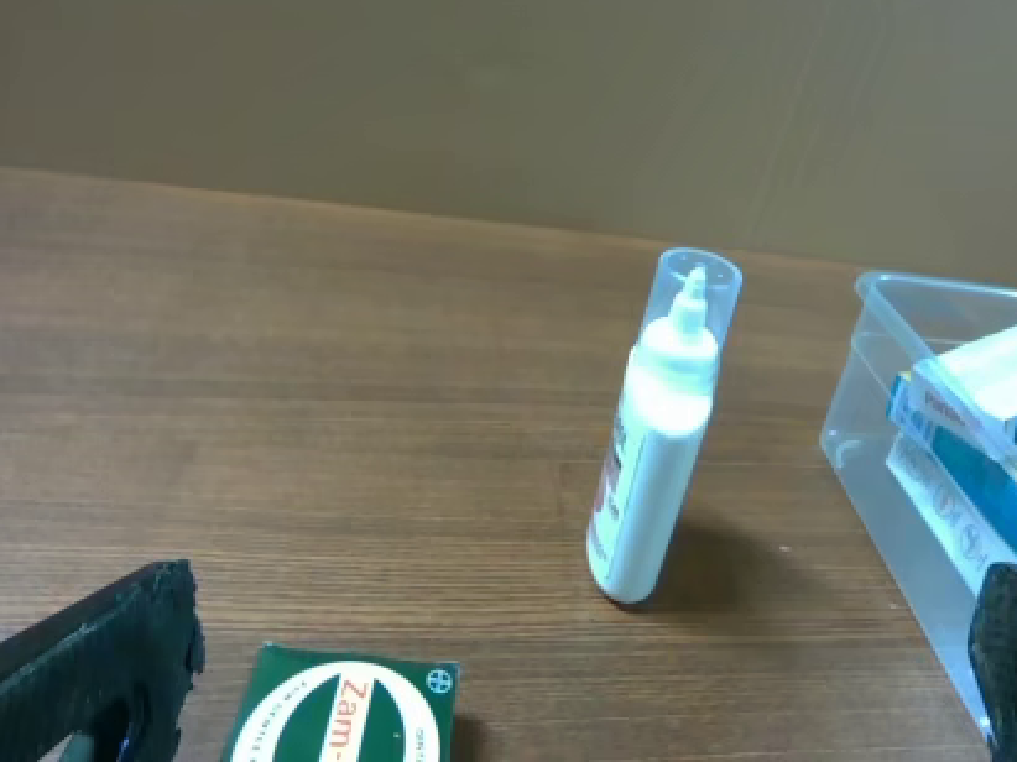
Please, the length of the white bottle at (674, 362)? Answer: 0.139 m.
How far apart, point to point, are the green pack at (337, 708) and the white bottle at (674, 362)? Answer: 0.147 m.
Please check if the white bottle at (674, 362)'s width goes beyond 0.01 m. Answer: Yes.
